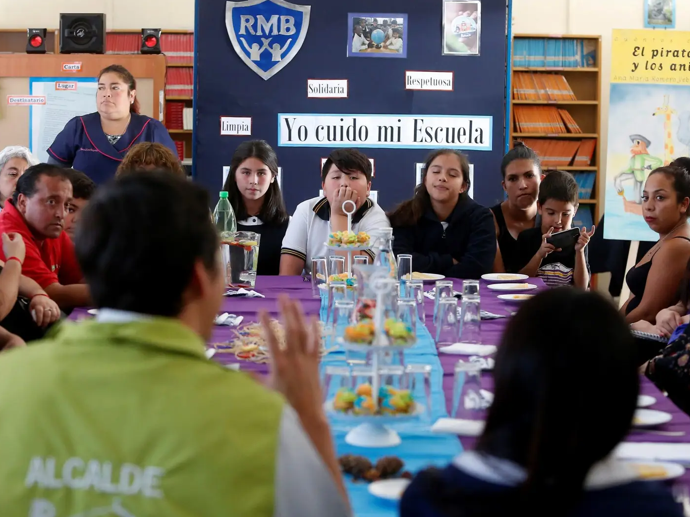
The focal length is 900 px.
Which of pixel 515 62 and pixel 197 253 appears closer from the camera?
pixel 197 253

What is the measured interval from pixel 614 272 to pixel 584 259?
0.72 feet

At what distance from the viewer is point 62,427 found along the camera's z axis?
1018 millimetres

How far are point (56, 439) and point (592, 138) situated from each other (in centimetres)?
760

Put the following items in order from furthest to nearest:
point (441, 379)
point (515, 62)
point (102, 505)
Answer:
point (515, 62) > point (441, 379) > point (102, 505)

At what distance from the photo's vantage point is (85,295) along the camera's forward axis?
349 centimetres

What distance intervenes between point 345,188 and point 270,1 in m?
2.39

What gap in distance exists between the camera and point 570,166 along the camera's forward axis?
7971 mm

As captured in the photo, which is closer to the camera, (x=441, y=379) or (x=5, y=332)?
(x=441, y=379)

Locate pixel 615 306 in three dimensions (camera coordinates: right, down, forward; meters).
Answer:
(0.34, 0.06, 1.13)

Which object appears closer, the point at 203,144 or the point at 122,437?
the point at 122,437

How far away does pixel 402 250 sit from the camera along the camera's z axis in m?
4.29

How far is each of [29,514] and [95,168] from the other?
4.58 metres

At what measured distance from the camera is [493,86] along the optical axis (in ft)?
19.8

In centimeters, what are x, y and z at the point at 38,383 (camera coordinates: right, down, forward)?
(-36, 15, 103)

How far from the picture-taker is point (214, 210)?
4.42 m

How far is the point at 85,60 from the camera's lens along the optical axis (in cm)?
635

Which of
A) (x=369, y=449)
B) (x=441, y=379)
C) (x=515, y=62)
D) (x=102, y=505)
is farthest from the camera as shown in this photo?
(x=515, y=62)

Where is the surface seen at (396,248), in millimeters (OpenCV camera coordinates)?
(243, -48, 4300)

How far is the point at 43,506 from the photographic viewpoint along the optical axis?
1.01 m

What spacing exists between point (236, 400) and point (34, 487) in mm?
254

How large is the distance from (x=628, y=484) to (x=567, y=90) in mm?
7236

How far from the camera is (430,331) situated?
2.79 metres
